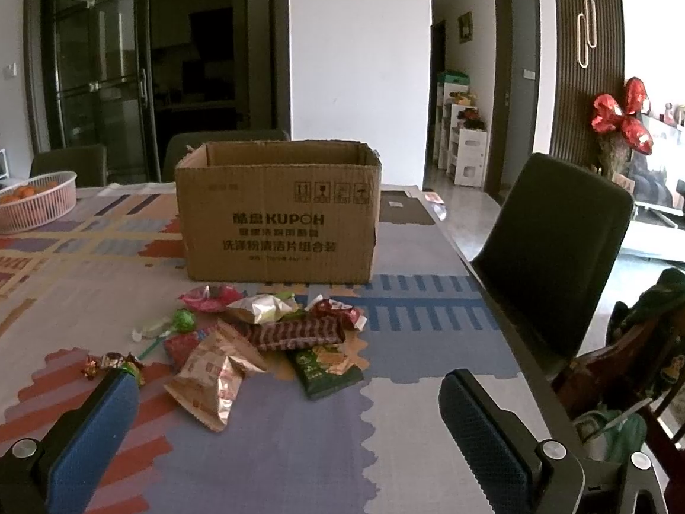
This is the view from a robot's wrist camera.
The range from the camera to the cardboard box is 41.3 cm.
Edge to edge, the cardboard box spans 23.1 cm.
The tabletop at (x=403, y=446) has a depth from the camera of 24.3 cm.
